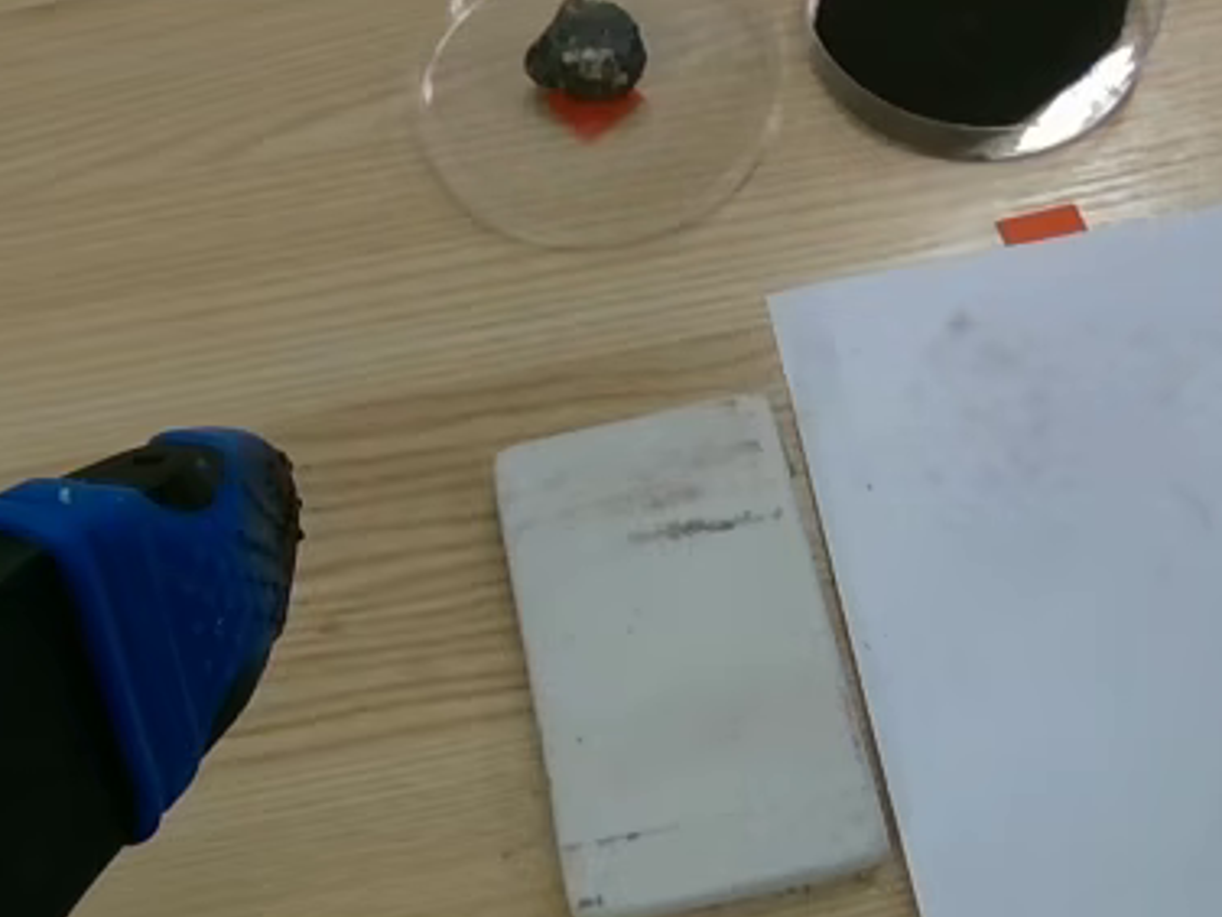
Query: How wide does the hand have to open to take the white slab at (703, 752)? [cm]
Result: 6.1 cm
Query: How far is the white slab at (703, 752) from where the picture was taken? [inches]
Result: 9.9 in
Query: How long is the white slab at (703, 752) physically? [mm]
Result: 101 mm
